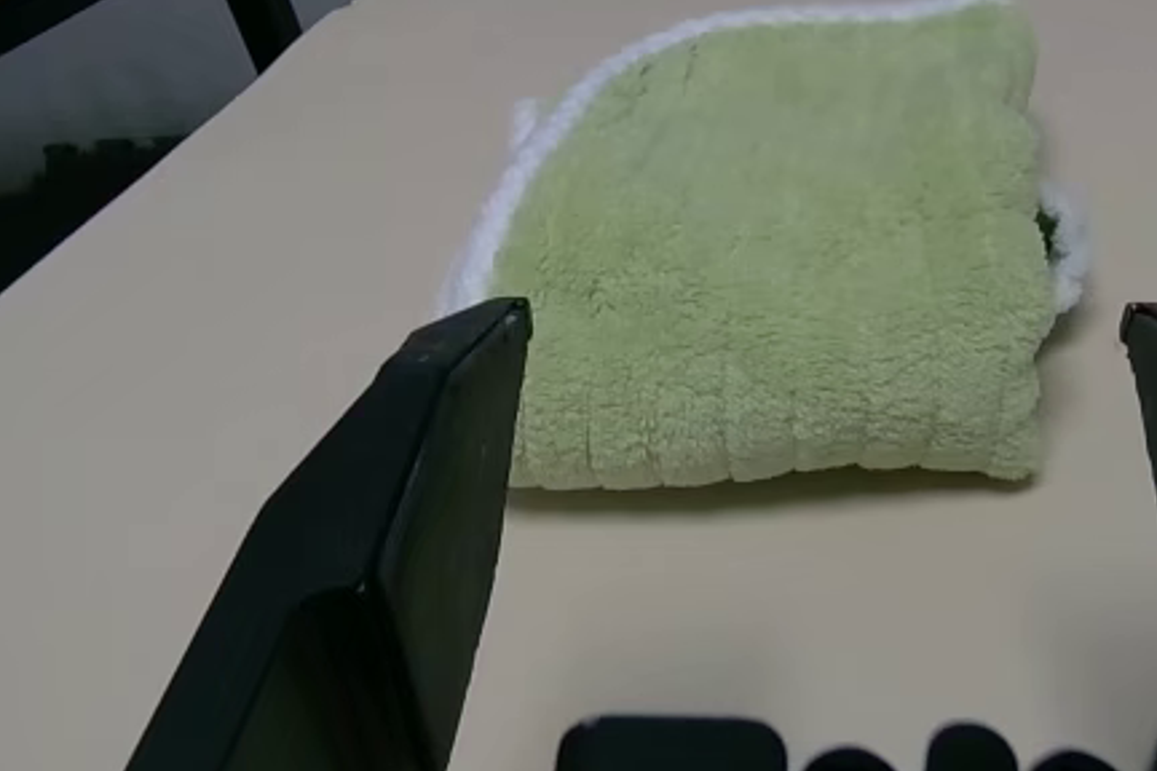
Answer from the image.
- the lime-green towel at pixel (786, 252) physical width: 13 centimetres
